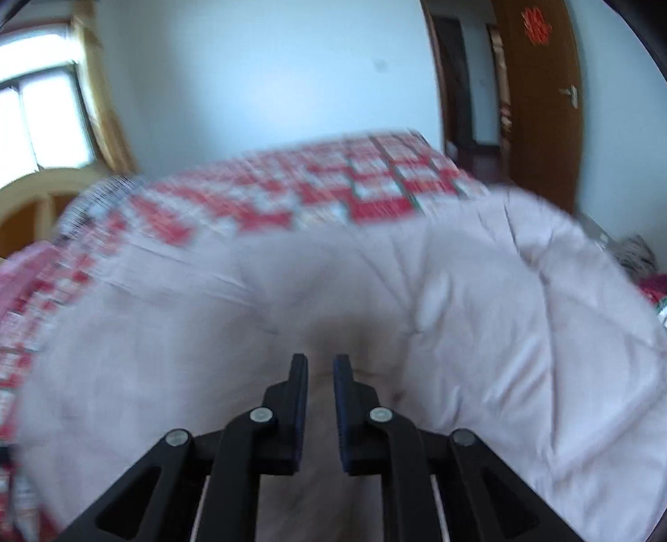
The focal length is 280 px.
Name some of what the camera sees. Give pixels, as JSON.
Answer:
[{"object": "window", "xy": [25, 126]}, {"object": "garment", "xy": [480, 336]}]

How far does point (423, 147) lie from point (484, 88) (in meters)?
3.416

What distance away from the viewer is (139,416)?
12.0 cm

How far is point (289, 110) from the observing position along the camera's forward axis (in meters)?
1.817

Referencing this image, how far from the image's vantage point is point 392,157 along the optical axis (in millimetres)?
668

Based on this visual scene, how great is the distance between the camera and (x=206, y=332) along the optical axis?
16.0 centimetres

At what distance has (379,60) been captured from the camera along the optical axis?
158.0 centimetres

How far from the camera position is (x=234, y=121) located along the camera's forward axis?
1.838 metres

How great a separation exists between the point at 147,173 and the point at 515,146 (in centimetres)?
341.0

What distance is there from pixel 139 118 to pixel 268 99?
1187 millimetres

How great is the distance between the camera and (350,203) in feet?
1.426

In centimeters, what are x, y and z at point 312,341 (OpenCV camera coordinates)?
(-1.2, 3.9, 14.7)

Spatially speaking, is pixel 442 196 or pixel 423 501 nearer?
pixel 423 501

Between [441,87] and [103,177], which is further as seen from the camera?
[441,87]

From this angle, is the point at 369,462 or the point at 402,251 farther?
the point at 402,251

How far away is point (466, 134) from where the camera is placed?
10.106 feet

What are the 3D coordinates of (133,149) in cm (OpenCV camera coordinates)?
(-166.3, -108.5, 171.7)

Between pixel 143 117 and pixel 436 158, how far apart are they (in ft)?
7.906
